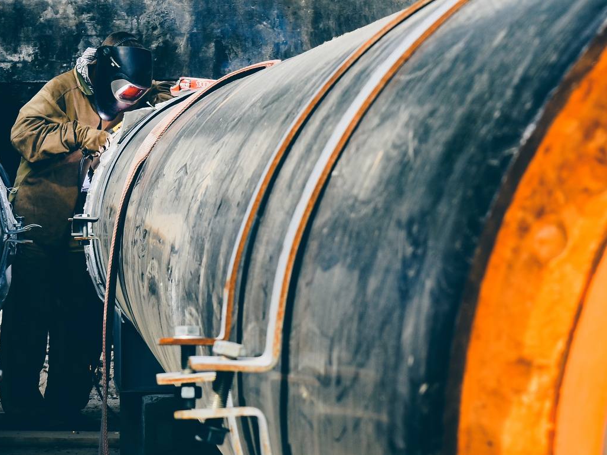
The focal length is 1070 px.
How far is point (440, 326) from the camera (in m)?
2.074
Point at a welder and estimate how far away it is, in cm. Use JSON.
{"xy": [50, 204], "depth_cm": 475.3}
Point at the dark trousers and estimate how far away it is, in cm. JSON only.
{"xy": [54, 321], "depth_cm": 480.2}
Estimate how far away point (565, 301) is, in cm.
204.7
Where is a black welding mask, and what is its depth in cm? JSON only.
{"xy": [120, 78], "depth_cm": 445.5}
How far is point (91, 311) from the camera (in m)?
4.805
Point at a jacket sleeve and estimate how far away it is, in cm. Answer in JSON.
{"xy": [51, 131], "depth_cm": 459.2}
